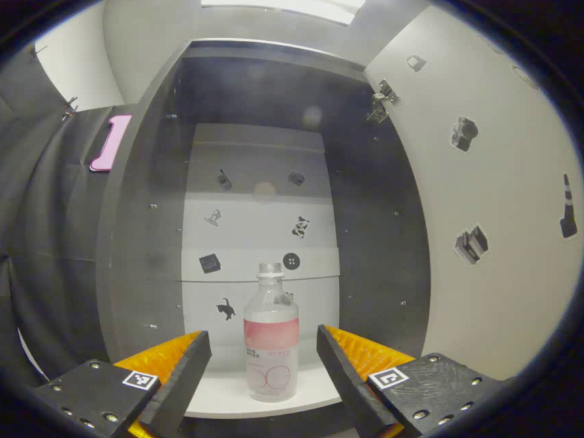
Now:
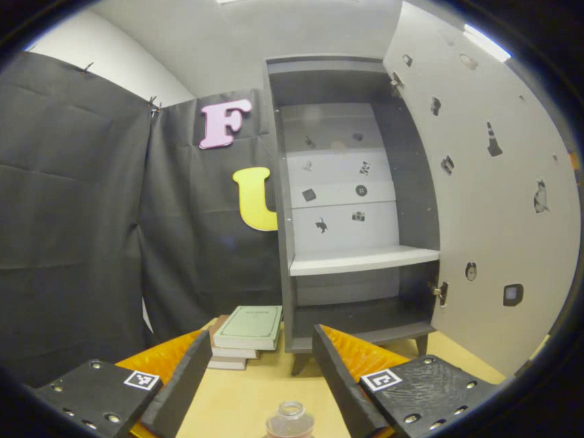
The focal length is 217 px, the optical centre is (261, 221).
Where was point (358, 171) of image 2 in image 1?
[290, 231]
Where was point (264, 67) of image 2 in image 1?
[180, 52]
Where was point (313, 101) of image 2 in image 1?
[241, 119]
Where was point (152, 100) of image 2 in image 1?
[71, 100]
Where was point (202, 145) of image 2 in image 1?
[93, 165]
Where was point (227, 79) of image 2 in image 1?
hidden
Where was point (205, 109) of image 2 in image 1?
[113, 120]
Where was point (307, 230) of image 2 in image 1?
[204, 315]
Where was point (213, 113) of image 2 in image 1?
[118, 126]
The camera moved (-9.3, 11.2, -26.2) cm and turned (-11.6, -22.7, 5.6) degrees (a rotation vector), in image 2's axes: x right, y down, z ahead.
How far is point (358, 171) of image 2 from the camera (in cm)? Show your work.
Match in image 1: (290, 231)
Lens distortion: too large to triangulate
Estimated depth ≈ 70.0 cm
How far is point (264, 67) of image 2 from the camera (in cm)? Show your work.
Match in image 1: (180, 52)
Lens distortion: too large to triangulate
Estimated depth ≈ 48.6 cm
